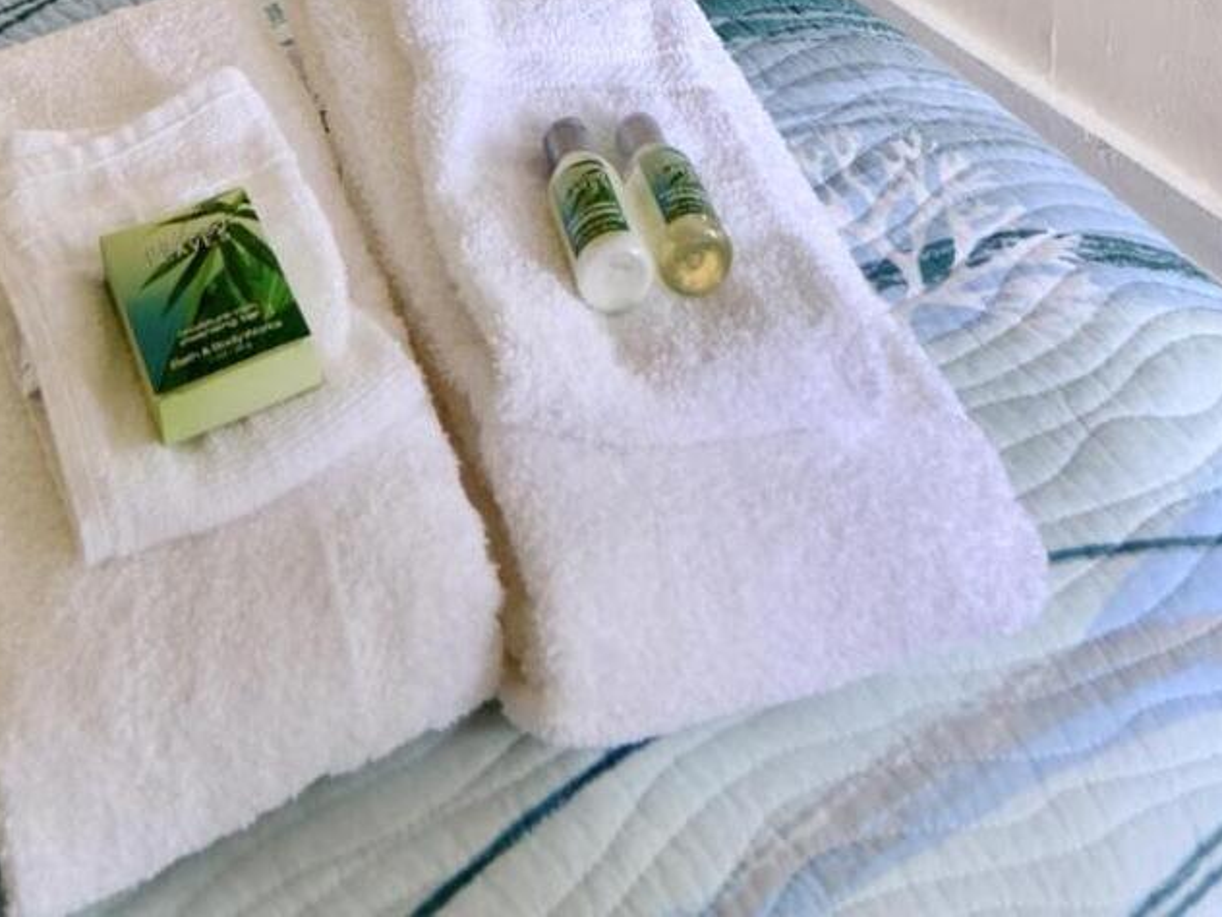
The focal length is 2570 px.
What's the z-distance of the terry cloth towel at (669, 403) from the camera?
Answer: Roughly 83.9cm.
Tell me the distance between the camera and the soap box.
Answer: Roughly 81.8cm.
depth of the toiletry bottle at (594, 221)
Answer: Roughly 85.9cm.
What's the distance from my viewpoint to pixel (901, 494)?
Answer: Roughly 84.8cm.
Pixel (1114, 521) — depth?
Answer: Roughly 92.8cm.
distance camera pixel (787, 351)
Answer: Roughly 85.1cm.
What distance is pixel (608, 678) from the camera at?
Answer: Roughly 81.9cm.
